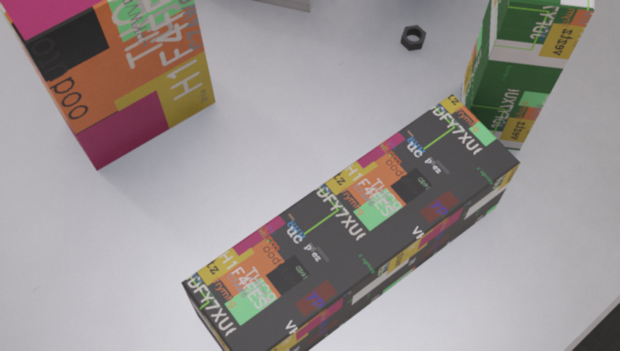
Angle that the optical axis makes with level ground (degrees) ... 64
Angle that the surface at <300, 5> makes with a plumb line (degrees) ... 0
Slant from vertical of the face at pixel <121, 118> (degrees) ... 0
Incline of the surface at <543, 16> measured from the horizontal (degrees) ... 90
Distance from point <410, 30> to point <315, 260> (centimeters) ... 13.2
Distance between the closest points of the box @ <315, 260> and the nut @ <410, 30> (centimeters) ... 4.7
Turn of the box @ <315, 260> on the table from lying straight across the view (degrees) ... 37
